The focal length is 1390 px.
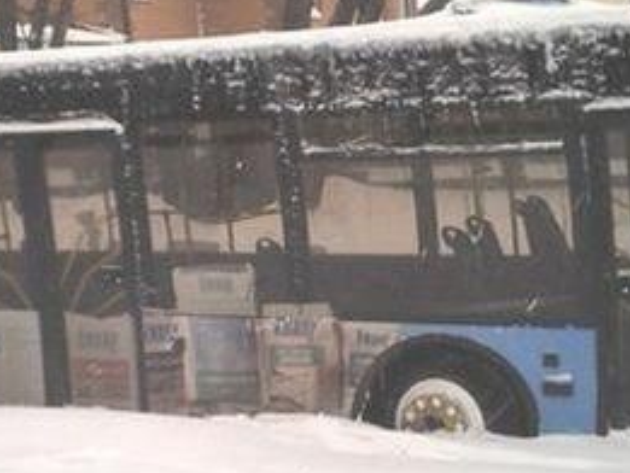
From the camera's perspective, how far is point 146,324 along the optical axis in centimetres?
910

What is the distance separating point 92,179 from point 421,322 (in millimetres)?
2456

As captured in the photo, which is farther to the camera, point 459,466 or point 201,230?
point 201,230

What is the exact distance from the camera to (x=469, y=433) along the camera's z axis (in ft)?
27.0

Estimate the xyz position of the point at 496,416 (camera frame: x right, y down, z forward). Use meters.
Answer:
(1.06, 1.06, 8.26)

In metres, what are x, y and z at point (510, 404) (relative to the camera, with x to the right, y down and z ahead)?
(1.14, 0.98, 8.22)

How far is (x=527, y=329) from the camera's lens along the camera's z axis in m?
8.11

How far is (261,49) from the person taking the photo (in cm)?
868

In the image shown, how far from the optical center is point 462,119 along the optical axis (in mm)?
8164

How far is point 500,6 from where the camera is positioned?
9.78m

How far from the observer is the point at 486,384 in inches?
328

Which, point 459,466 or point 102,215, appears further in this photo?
point 102,215

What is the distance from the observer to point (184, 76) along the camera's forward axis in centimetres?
890

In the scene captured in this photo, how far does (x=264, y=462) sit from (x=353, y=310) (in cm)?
154

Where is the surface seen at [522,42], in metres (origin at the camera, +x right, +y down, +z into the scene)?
(1.17, -1.10, 8.04)

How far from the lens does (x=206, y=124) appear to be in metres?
8.86

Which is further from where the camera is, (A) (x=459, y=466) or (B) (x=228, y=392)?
(B) (x=228, y=392)

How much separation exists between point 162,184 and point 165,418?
1631 mm

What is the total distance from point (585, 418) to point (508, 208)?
1268mm

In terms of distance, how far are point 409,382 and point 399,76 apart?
1853 millimetres

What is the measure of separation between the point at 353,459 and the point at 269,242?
5.75ft
